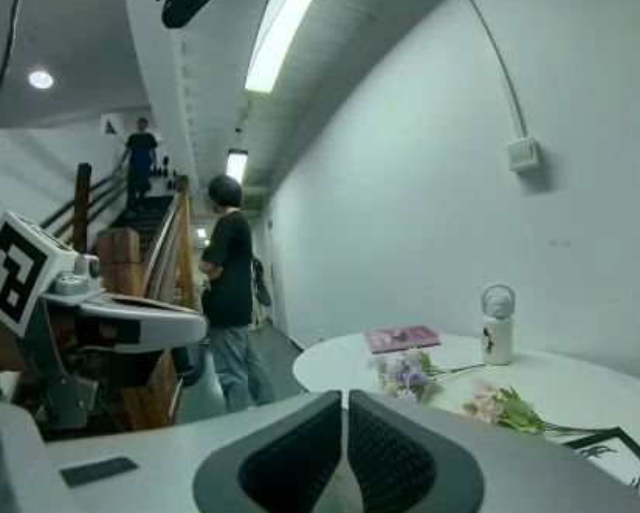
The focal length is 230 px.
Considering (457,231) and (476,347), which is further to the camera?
(457,231)

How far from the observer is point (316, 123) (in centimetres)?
196.2

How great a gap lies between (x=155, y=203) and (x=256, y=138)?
3.198m

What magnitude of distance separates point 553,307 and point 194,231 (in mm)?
5444

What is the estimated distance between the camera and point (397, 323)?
3.645ft

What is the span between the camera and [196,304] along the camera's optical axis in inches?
120.48

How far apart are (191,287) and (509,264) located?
10.622 ft

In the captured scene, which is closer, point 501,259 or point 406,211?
point 501,259

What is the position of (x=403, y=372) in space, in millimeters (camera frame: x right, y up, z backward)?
(168, -237, -424)

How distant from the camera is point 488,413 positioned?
0.824ft

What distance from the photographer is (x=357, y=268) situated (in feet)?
4.818

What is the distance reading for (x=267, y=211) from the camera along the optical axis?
415.8 centimetres

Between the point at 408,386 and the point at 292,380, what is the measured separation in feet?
6.661

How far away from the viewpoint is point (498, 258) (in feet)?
2.037

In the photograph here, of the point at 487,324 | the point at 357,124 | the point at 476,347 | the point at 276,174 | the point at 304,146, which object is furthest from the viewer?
the point at 276,174

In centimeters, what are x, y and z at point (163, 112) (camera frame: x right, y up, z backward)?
(-130.4, 120.1, -165.4)

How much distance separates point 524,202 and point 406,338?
0.568 metres

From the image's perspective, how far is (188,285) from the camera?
284.6cm

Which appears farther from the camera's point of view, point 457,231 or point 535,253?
point 457,231

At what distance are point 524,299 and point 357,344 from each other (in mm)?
580

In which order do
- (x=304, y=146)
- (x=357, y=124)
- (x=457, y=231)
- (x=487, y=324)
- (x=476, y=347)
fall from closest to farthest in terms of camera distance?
(x=487, y=324) → (x=476, y=347) → (x=457, y=231) → (x=357, y=124) → (x=304, y=146)

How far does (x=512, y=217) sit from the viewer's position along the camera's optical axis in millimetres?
574

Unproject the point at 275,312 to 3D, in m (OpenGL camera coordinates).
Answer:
(-0.846, -1.023, -4.276)
